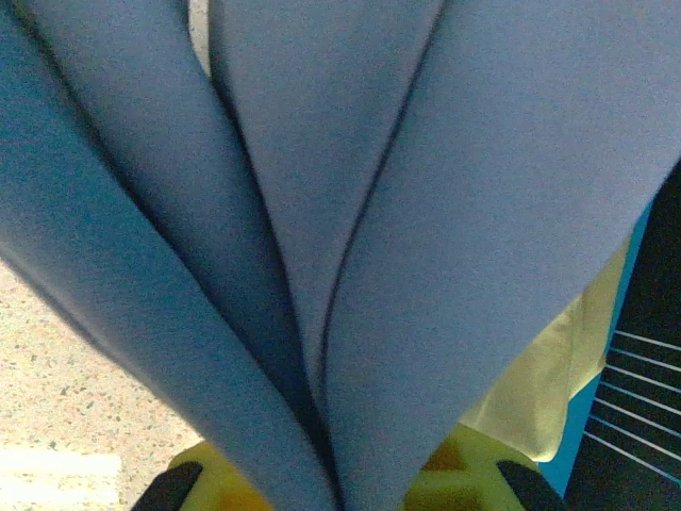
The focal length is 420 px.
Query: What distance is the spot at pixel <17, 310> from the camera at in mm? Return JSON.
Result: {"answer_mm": 224}
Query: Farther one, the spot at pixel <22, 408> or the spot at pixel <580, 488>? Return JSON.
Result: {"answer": "spot at pixel <580, 488>"}
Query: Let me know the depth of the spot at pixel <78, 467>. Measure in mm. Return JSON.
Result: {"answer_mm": 243}
